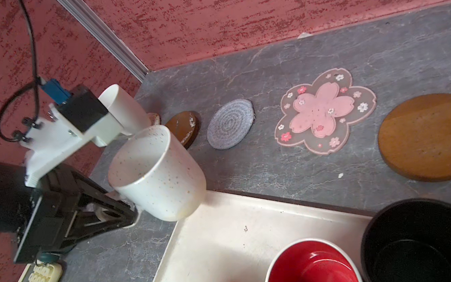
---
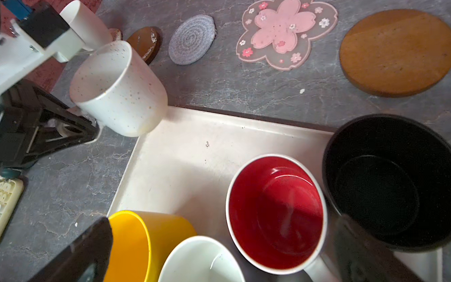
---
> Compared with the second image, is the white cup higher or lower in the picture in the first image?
lower
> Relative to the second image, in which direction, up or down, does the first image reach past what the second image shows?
up
